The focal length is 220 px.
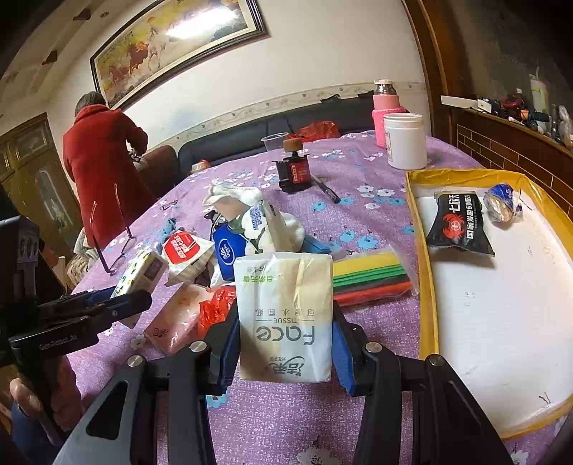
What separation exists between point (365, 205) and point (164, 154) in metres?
1.886

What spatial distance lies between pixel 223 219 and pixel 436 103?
1.672m

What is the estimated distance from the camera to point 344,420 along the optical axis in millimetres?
104

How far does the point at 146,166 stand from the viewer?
1.400 m

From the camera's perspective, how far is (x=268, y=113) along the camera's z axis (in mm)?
1517

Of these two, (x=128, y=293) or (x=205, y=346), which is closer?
(x=205, y=346)

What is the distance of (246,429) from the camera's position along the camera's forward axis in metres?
0.111

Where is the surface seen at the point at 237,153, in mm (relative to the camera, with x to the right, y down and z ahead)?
(-332, -690, 1502)

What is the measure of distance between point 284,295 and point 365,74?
1.864 m

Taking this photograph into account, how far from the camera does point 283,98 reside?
4.702 ft

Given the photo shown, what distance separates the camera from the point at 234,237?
0.195 m

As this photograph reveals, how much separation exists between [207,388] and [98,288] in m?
0.417

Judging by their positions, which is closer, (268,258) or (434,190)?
(268,258)

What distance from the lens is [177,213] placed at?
0.453 m

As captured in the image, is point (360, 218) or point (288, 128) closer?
point (360, 218)

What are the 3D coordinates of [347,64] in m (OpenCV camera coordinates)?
(0.492, -1.393, 1.190)

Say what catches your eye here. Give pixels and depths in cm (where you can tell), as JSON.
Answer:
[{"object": "black packet", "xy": [462, 225], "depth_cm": 15.7}, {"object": "white jar", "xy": [407, 141], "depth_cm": 32.3}, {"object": "yellow-rimmed tray", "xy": [423, 272], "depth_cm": 14.8}, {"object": "pink bottle", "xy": [385, 111]}]

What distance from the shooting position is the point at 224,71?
1.310 metres
